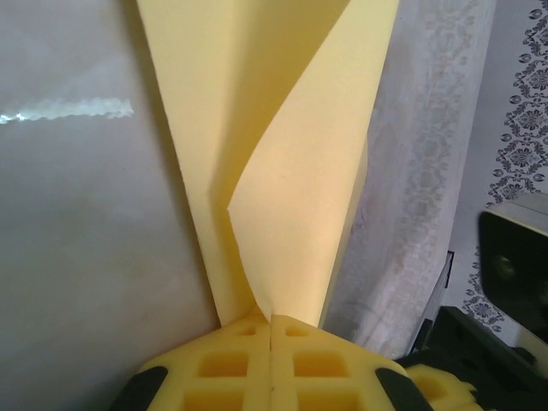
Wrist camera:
front-most of the spot at [445, 343], the spot at [338, 75]:
spot at [338, 75]
the spot at [497, 388] depth from viewpoint (centimeters):
11.0
line length the half-folded yellow paper at pixel [295, 172] to the spot at [338, 75] (centimeters):
2.9
camera-nearest of the spot at [188, 84] and the half-folded yellow paper at pixel [295, 172]:
spot at [188, 84]
